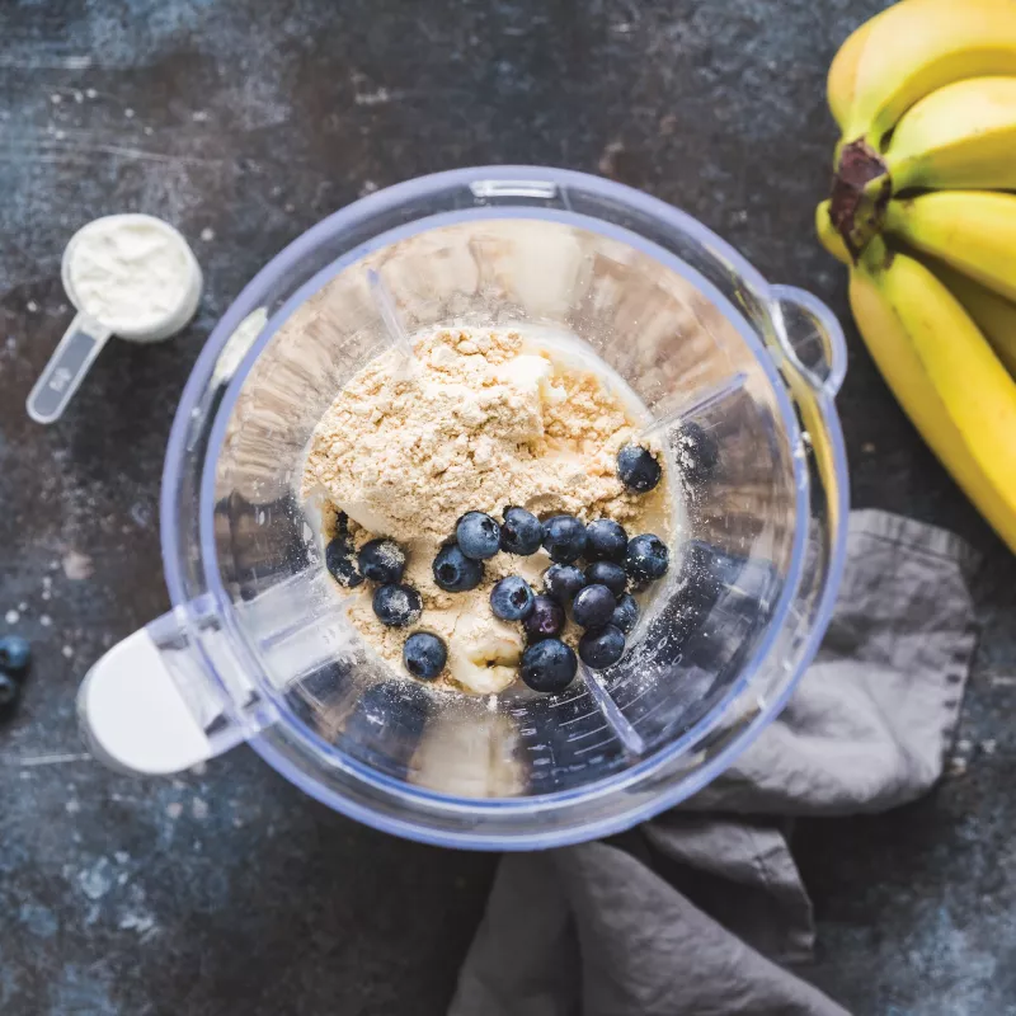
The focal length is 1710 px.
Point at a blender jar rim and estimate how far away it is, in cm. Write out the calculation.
Pixel: (415, 227)
Endpoints: (395, 187), (619, 827)
Size in the image = √((619 − 395)² + (827 − 187)²) = 678 px
True size ≈ 18.3 cm
Depth = focal length × true size / size in the image = 1710 × 18.3 / 678 = 46.2 cm
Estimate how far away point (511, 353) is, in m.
0.461
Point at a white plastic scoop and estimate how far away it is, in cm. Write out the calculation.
Pixel: (116, 299)
Endpoints: (29, 415), (169, 225)
Size in the image = √((169 − 29)² + (415 − 225)²) = 236 px
True size ≈ 7.2 cm
Depth = focal length × true size / size in the image = 1710 × 7.2 / 236 = 52.2 cm
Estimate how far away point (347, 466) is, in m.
0.448
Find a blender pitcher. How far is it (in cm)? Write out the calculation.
Pixel: (295, 617)
Endpoints: (98, 751), (835, 319)
Size in the image = √((835 − 98)² + (751 − 319)²) = 854 px
True size ≈ 23.2 cm
Depth = focal length × true size / size in the image = 1710 × 23.2 / 854 = 46.5 cm
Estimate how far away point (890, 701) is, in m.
0.539
